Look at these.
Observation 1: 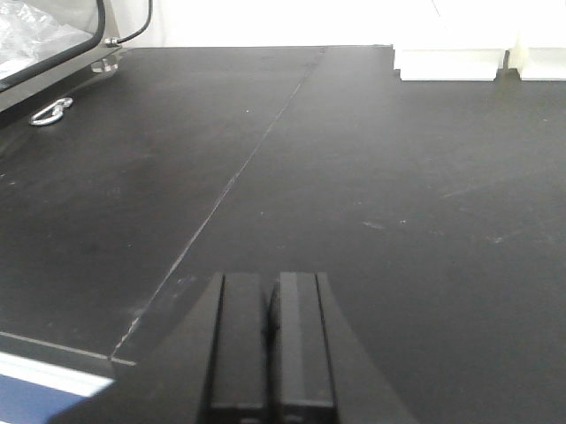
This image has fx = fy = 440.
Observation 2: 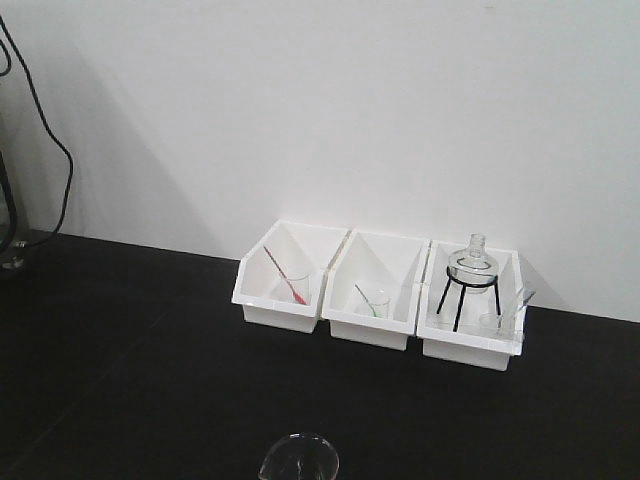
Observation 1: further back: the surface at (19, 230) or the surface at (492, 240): The surface at (19, 230).
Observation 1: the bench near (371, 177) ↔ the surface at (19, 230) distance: 343 mm.
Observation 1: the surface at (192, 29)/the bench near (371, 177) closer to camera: The bench near (371, 177).
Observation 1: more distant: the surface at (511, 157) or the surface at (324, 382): The surface at (511, 157).
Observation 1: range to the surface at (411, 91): 626 mm.
